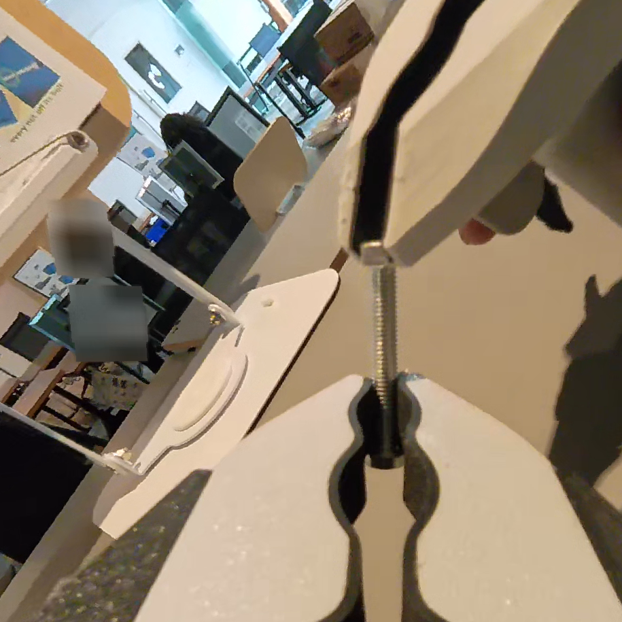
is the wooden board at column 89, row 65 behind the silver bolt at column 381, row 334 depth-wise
Yep.
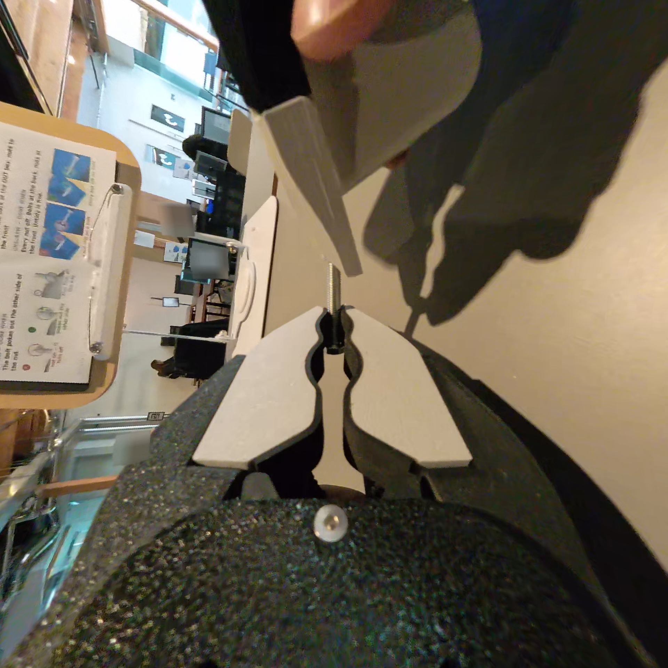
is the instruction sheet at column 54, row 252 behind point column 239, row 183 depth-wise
Nope.
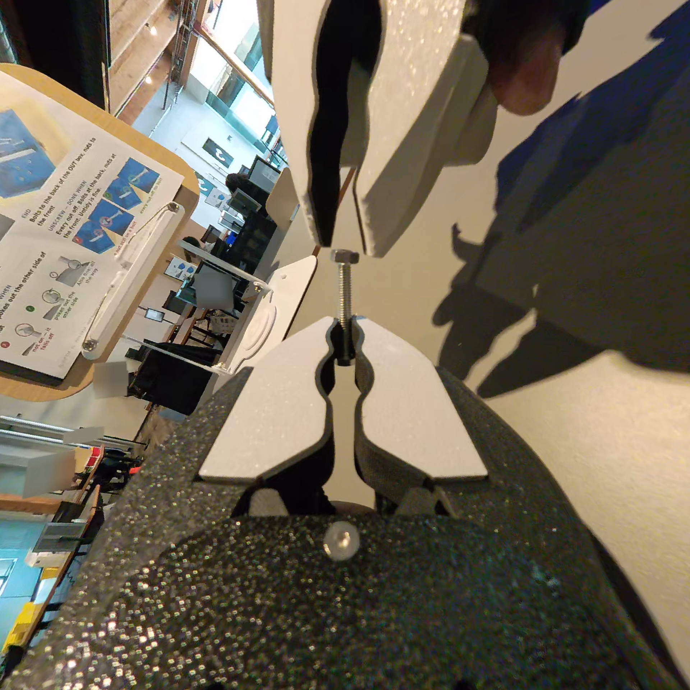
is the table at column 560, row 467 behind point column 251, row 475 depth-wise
Yep.
